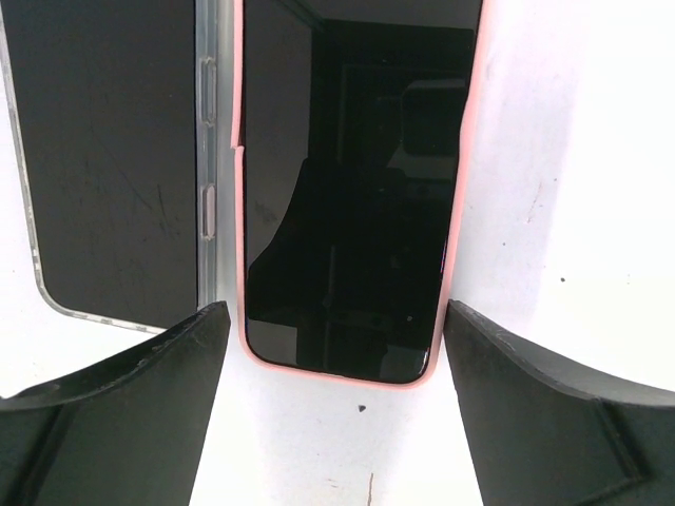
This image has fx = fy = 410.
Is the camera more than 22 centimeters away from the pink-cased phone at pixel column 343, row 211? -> no
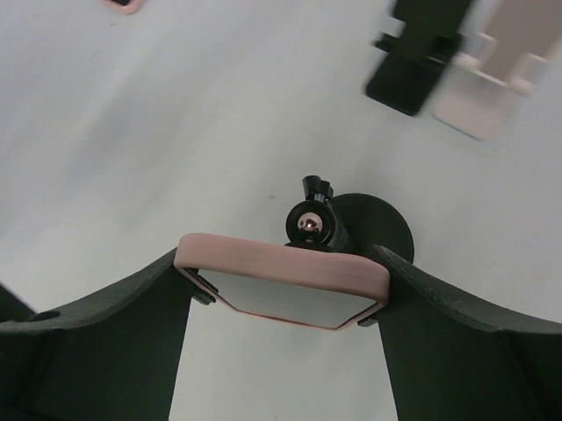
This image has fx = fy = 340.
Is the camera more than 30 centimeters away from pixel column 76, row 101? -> yes
